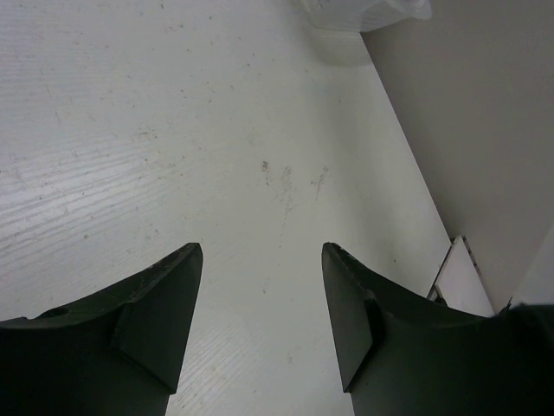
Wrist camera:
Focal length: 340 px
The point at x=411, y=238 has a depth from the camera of 0.511 metres.
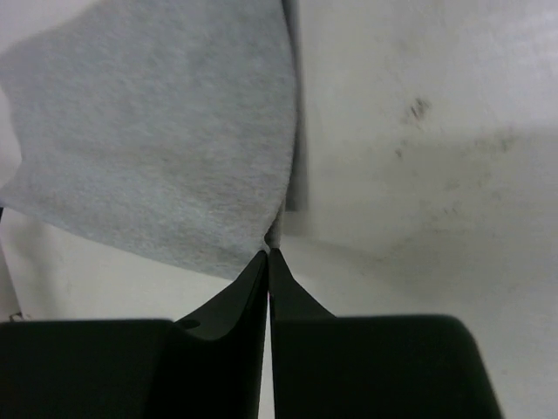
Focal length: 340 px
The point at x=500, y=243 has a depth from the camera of 0.127 metres.
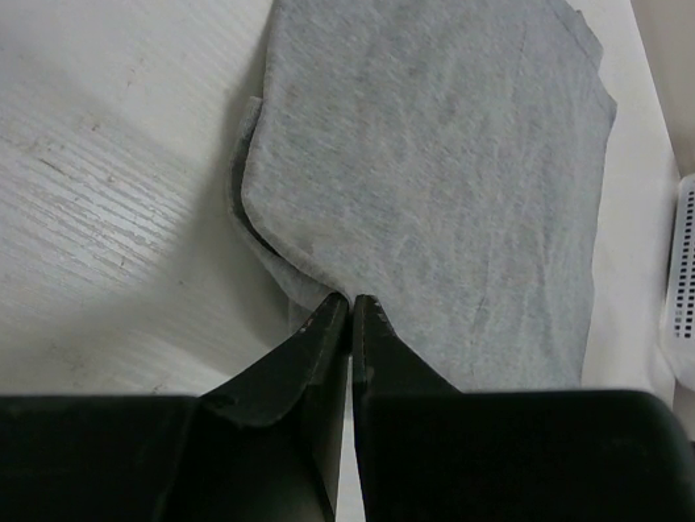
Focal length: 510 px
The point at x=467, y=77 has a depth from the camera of 0.279 metres.
